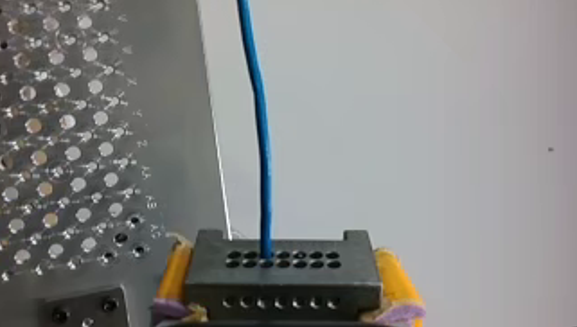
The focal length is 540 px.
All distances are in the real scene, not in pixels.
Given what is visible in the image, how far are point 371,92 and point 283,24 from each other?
223mm

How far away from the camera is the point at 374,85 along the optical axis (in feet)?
3.637

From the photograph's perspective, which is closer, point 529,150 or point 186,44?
point 186,44

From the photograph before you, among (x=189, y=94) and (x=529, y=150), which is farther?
(x=529, y=150)

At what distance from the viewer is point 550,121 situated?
1.250m

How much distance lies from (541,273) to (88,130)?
1.177 m

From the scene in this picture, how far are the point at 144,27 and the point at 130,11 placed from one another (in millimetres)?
13

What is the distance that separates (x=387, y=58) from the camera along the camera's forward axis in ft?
3.663

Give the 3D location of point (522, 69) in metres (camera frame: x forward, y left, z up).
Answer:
(1.224, -0.517, 0.208)

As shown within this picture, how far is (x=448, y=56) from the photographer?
1.168 m

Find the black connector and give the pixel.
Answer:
(283, 270)

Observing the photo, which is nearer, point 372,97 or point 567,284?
point 372,97

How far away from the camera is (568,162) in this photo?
126.3 cm

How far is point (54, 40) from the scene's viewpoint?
33.7cm

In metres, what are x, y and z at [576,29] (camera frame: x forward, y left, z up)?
(1.268, -0.656, 0.305)

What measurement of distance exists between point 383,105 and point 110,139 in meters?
0.836

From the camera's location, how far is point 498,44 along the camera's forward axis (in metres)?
1.204

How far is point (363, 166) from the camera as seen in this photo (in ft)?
3.634
